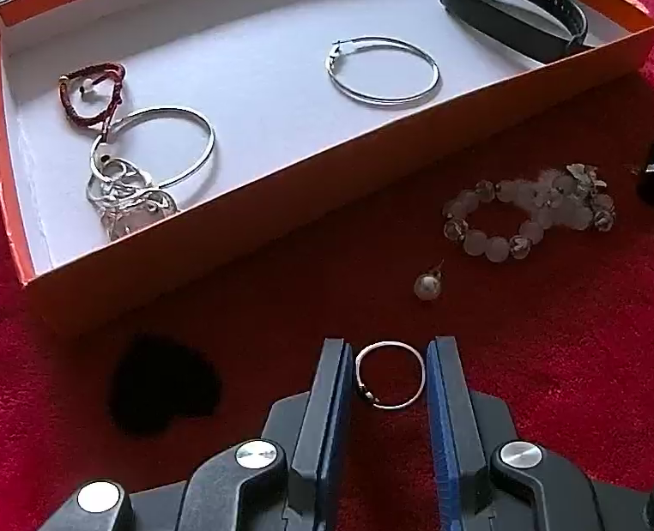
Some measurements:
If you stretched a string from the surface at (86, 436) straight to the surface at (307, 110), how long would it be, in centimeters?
14.3cm
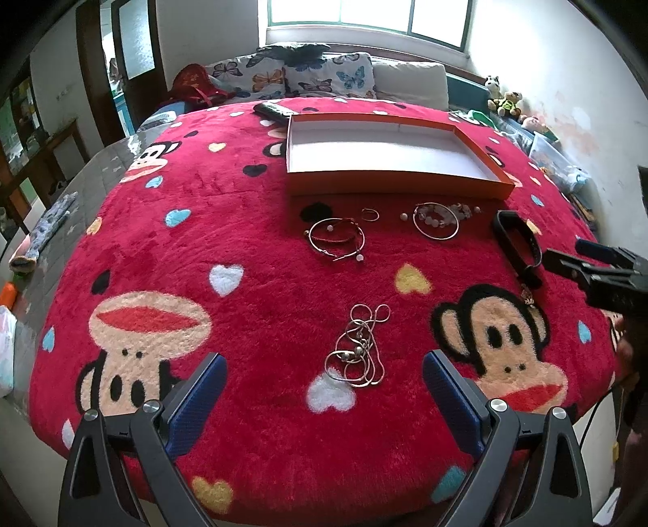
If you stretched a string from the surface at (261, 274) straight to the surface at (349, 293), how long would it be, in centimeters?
7.0cm
